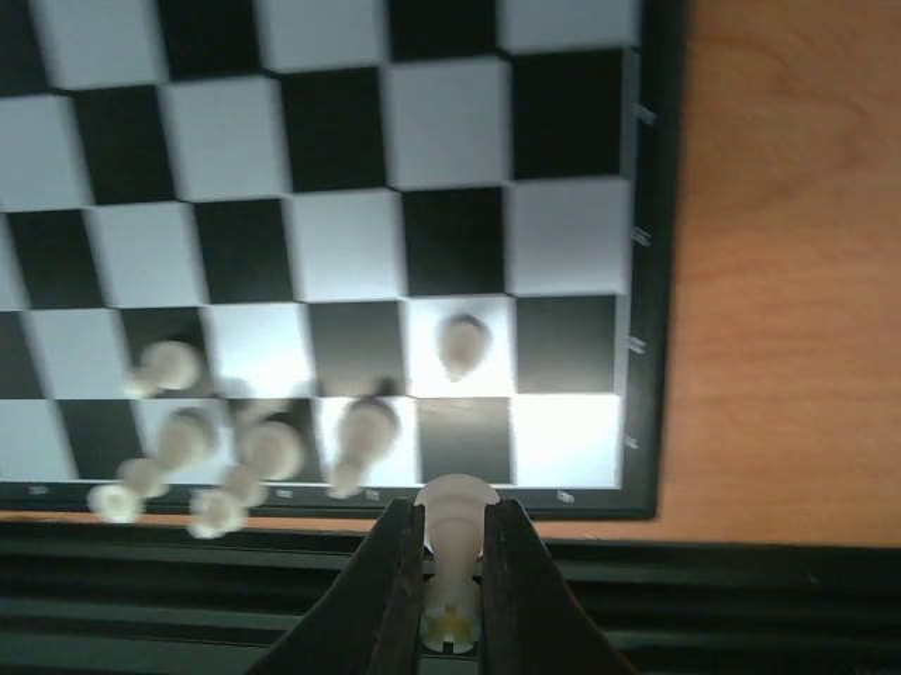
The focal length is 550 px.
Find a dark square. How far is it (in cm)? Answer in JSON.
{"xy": [568, 94], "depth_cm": 14.3}
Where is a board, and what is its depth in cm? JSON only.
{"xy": [289, 183], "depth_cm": 15.7}
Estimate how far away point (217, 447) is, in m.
0.19
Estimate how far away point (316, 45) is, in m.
0.14
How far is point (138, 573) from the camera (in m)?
0.25
